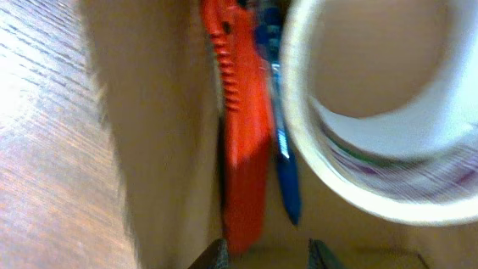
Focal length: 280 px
**Question:** What forward distance along the gripper's axis separates the fingertips from the white tape roll in m?
**Answer:** Approximately 0.007 metres.

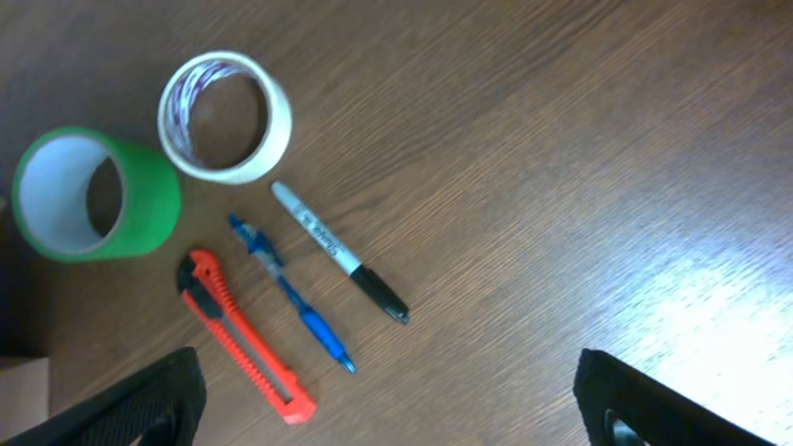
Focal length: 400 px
**Question:** What forward distance along the gripper's axis separates the fingertips from the white tape roll near (216, 66) in m?
**Answer:** Approximately 0.238 metres.

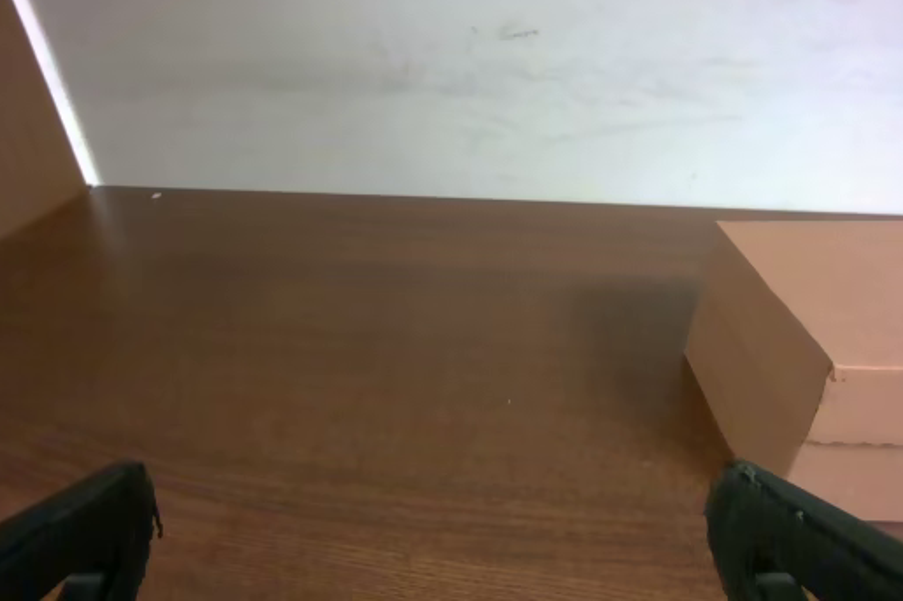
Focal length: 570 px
**Question:** What forward distance along the gripper's axis separates the fingertips from the box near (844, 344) in m?
**Answer:** Approximately 0.132 metres.

